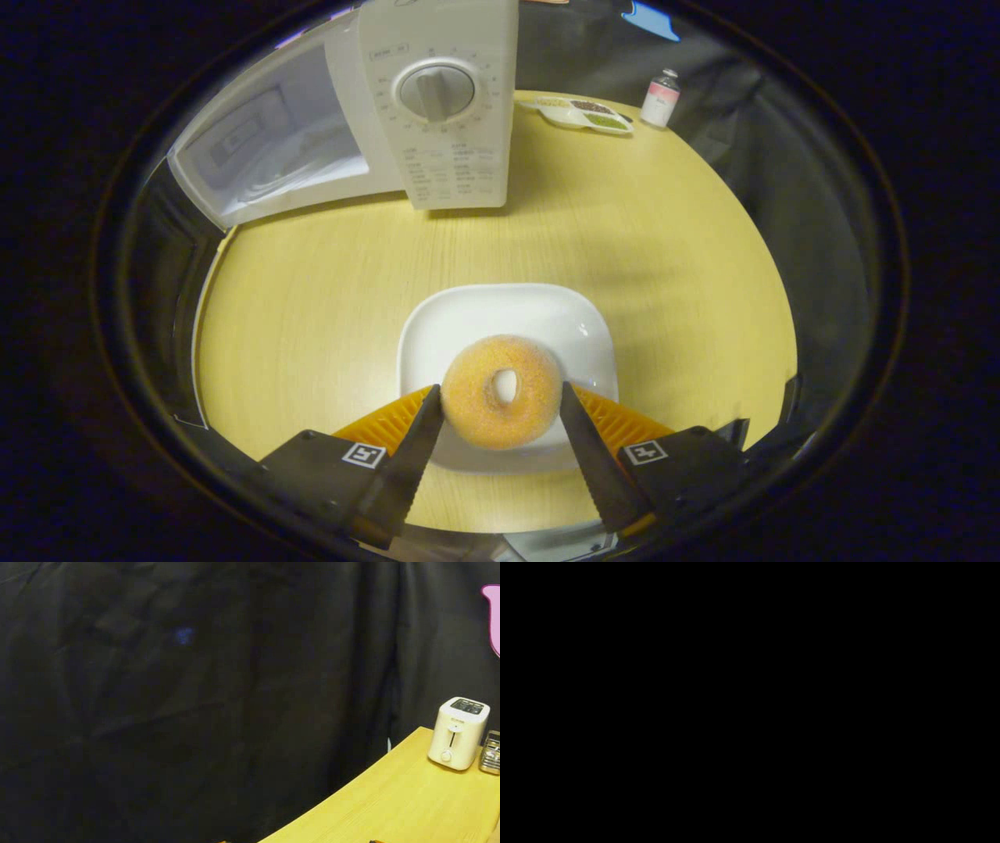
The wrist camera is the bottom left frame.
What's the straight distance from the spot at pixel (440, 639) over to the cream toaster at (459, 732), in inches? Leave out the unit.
16.8
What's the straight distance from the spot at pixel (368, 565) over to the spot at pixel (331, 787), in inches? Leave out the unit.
34.3
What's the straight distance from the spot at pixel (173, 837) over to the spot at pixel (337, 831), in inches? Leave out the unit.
13.4
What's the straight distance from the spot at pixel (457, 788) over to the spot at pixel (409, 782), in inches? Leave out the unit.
5.0
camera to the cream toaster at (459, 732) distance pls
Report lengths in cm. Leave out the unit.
46.6
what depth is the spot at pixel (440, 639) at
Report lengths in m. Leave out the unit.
0.684
